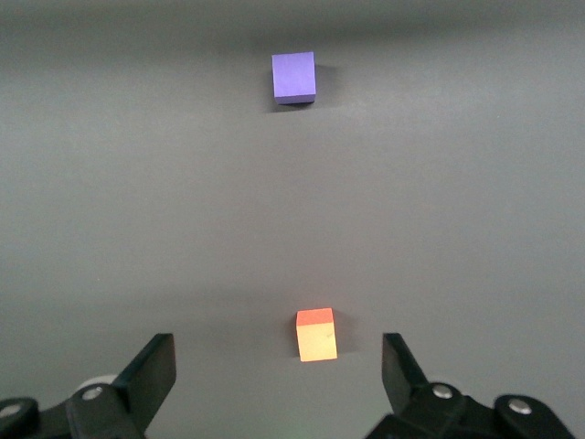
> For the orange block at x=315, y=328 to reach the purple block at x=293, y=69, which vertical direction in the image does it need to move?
up
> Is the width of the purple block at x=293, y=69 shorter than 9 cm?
yes
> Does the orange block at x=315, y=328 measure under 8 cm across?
yes
